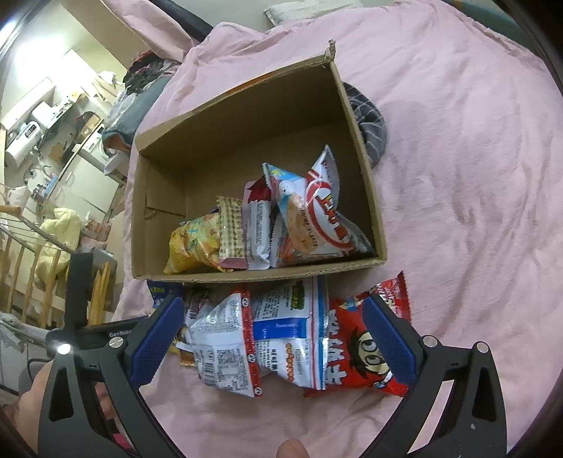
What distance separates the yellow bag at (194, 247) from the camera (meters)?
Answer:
It's 0.244 meters away.
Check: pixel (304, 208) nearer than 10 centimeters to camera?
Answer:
No
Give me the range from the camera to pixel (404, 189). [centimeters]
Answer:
Maybe 20.9 centimeters.
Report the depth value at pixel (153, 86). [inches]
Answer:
Close to 22.8 inches.
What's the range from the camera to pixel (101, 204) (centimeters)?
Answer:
Approximately 193.6 centimeters.
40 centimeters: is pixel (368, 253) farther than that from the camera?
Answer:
No
